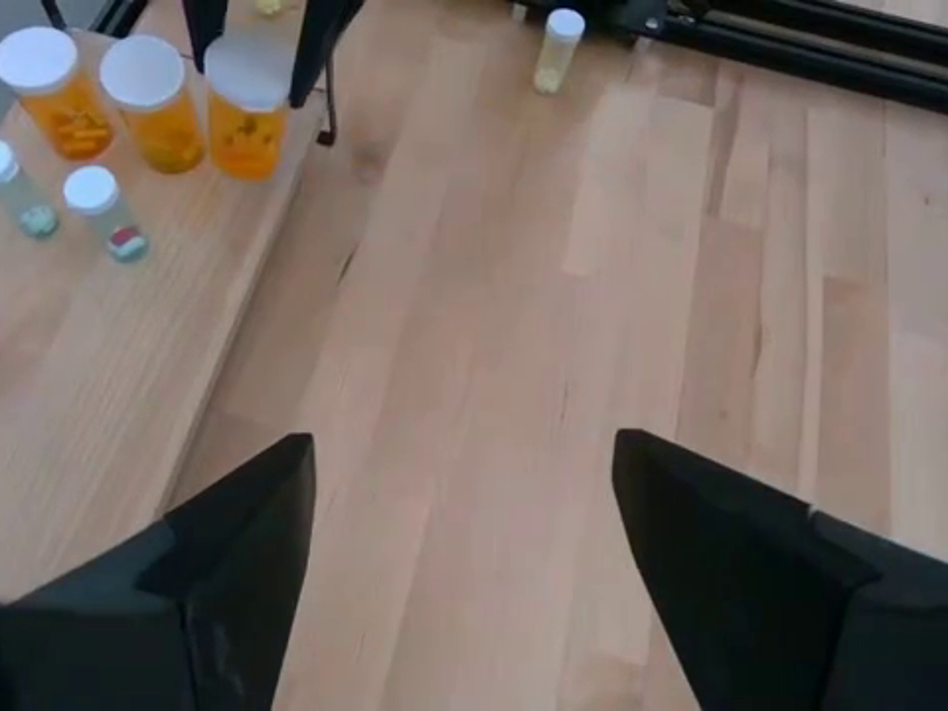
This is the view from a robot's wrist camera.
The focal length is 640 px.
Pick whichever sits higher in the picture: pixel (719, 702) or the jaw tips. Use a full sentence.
The jaw tips are higher in the picture.

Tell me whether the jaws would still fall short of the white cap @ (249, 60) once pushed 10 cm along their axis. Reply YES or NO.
YES.

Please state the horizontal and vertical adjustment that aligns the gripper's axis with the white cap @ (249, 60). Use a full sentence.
For the TCP to aim directly at the white cap @ (249, 60), the required in-plane correction is 9.4 cm left and 8.0 cm up.

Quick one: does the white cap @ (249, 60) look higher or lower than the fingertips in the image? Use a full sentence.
In the image, the white cap @ (249, 60) appears higher than the fingertips.

